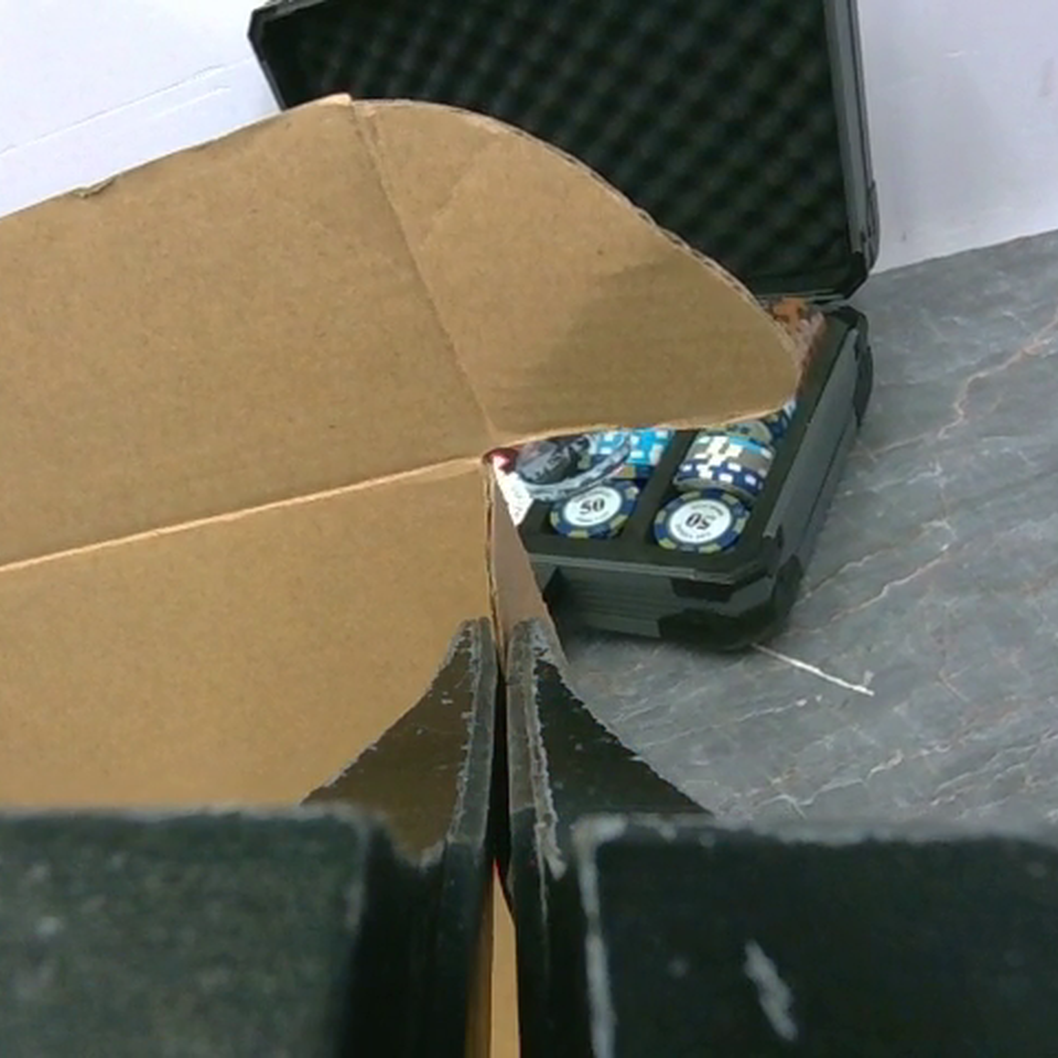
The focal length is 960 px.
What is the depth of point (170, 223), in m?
0.140
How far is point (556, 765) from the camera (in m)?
0.088
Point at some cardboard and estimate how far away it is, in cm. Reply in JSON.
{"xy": [40, 512], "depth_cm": 17.5}
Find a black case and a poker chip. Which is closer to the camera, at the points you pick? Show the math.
Black case: at (695, 93), depth ≈ 47.0 cm
Poker chip: at (702, 519), depth ≈ 41.2 cm
Comparison: 41.2 < 47.0
Closer: poker chip
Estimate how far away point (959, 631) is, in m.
0.388
